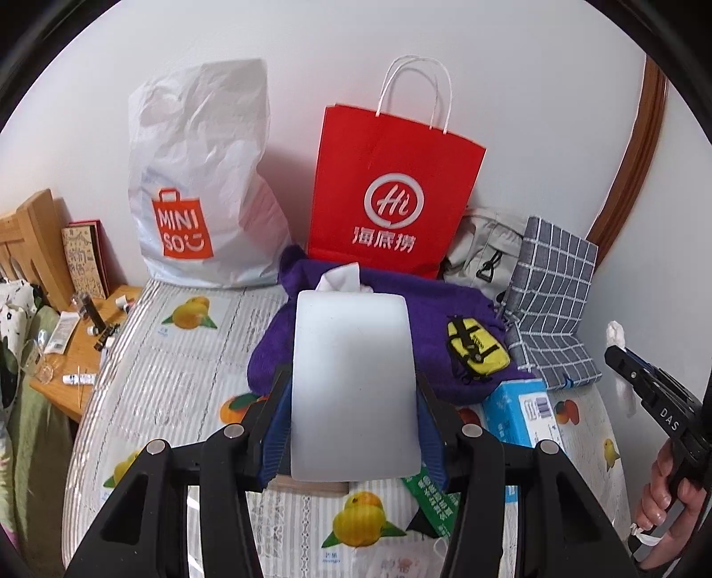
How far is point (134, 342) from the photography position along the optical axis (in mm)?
292

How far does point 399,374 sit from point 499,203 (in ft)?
1.758

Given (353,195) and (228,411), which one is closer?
(228,411)

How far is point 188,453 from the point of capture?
0.065 m

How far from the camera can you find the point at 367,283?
1.441 ft

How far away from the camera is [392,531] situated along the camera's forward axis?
8.29 inches

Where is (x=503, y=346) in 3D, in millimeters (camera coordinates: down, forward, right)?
(58, 375, 236)

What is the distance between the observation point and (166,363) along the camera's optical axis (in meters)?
0.288

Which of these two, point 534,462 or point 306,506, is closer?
point 534,462

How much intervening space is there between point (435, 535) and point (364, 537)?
7.9 centimetres

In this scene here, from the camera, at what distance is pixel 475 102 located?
34.1 centimetres

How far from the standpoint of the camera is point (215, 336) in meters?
0.333

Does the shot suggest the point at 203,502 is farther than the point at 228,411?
No

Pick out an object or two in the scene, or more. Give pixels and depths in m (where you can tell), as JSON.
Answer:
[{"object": "red paper bag", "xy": [392, 196], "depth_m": 0.356}, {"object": "cluttered wooden bedside table", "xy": [76, 351]}, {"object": "yellow pouch", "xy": [476, 349], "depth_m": 0.366}, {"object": "blue carton", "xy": [519, 411], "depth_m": 0.272}, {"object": "white Miniso bag", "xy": [200, 178], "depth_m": 0.241}, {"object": "white soft rectangular block", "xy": [352, 347], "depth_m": 0.114}]

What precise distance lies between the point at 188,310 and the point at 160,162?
0.213 m

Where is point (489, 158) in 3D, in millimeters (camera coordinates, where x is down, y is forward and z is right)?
(-289, 416, 264)

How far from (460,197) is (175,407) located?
18.49 inches

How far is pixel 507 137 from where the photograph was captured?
0.381 meters
